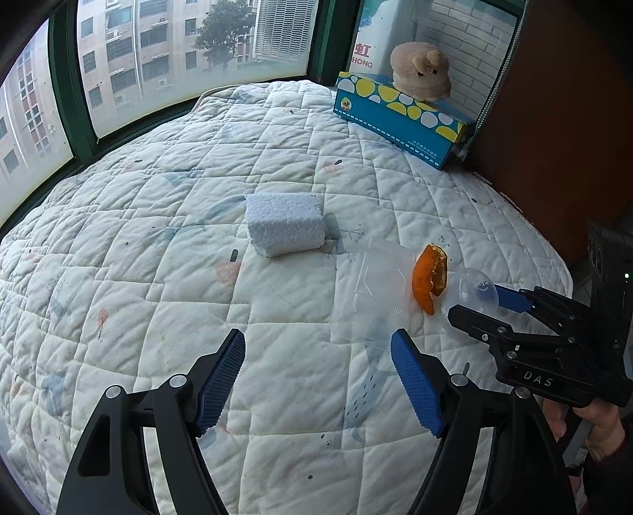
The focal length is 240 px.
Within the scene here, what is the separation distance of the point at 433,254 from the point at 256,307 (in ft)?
0.457

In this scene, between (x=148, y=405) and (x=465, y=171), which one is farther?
(x=465, y=171)

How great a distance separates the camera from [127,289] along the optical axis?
163 mm

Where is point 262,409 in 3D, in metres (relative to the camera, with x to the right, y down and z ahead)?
(-0.034, 0.090, 0.135)

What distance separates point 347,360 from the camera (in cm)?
16.1

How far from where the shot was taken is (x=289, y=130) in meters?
0.328

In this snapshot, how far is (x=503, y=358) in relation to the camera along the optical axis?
108 mm

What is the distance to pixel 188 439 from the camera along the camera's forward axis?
0.048 m

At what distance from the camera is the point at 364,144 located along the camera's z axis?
327 mm

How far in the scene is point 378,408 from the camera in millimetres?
143

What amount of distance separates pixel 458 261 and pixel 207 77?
570 mm

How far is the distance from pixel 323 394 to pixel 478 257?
221 millimetres

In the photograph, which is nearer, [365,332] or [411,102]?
[365,332]

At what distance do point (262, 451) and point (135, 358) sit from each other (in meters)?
0.113

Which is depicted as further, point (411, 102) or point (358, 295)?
point (411, 102)

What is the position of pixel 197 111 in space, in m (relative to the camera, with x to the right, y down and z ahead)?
(-0.224, -0.298, 0.350)

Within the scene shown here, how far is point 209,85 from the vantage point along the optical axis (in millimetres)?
378

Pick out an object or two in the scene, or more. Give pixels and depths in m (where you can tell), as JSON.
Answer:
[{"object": "white foam block", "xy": [283, 230], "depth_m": 0.189}, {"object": "orange peel", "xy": [429, 278], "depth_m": 0.161}, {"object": "blue tissue box", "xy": [399, 119], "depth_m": 0.304}, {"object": "flat clear plastic tray", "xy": [375, 292]}, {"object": "plush toy", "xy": [421, 71]}, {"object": "quilted white mattress", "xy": [157, 278], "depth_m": 0.174}]
